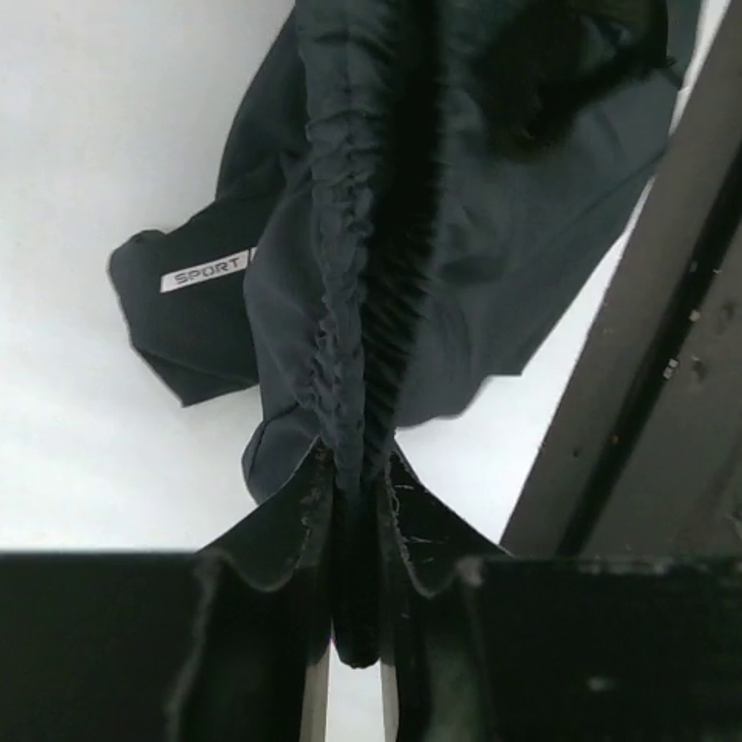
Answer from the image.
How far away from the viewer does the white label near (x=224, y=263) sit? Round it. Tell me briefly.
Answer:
About 0.28 m.
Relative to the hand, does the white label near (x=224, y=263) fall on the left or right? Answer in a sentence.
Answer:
The answer is left.
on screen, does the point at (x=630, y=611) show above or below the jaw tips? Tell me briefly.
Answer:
The point at (x=630, y=611) appears below the jaw tips in the photo.
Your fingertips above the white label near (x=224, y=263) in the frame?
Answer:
No.
